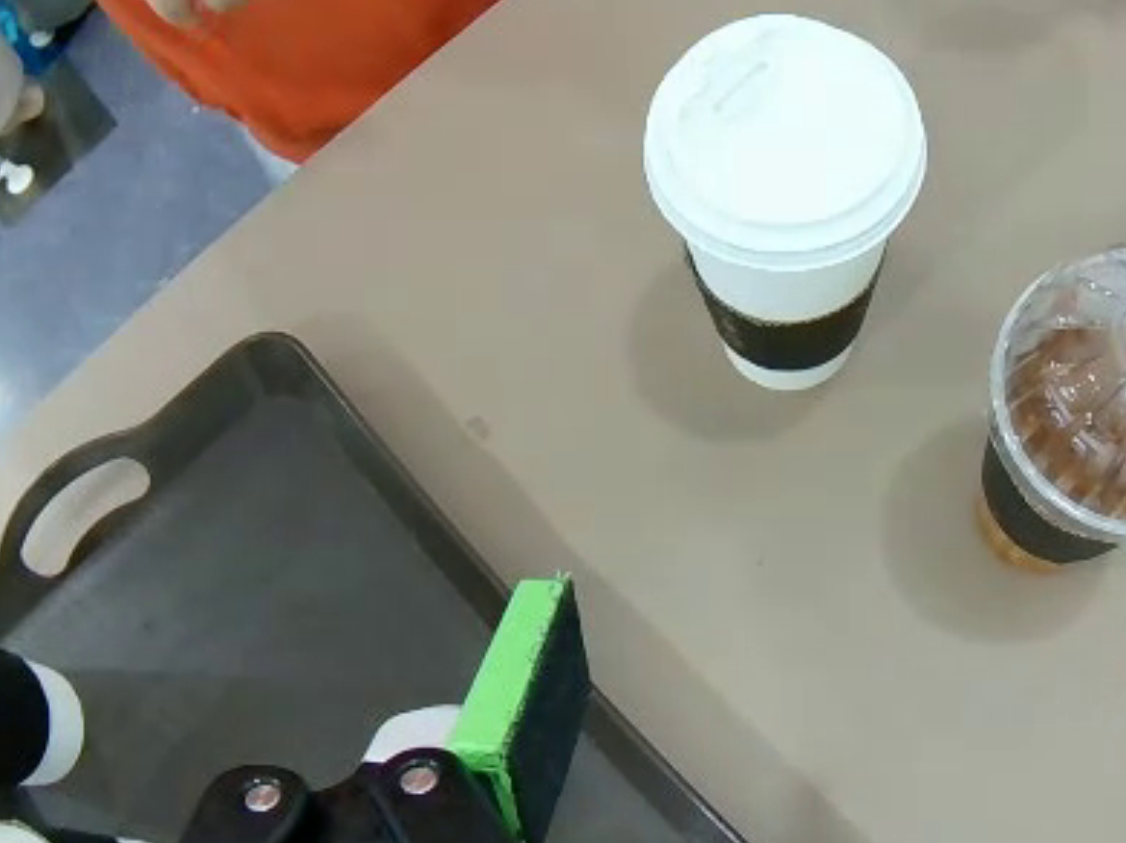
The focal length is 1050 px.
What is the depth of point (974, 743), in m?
0.379
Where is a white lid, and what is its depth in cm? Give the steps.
Pixel: (783, 122)
Opposite edges: (645, 141), (925, 141)
Span in pixels = 925 - 645 = 280 px
Physical span ≈ 8.9 cm
Distance = focal length × physical span / span in pixels = 1050 × 8.9 / 280 = 33.4 cm
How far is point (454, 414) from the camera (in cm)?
48.0
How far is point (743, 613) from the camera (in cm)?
42.0
